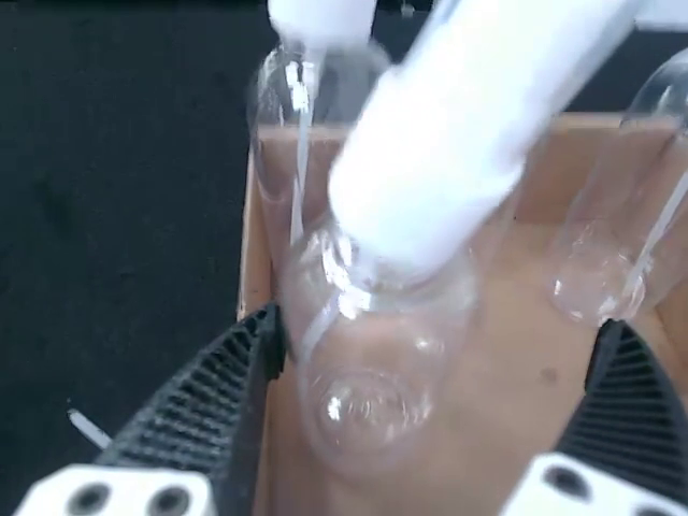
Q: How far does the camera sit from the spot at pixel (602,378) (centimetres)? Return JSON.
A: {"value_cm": 9.8}
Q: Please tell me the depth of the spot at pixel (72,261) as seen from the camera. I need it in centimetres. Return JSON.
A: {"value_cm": 20.0}
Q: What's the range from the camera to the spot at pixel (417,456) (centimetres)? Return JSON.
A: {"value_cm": 16.0}
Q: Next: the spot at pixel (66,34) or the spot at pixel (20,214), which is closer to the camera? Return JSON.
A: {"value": "spot at pixel (20,214)"}
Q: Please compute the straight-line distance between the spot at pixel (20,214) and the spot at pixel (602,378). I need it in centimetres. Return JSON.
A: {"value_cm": 23.0}
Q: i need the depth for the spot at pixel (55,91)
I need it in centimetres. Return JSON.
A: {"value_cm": 26.3}
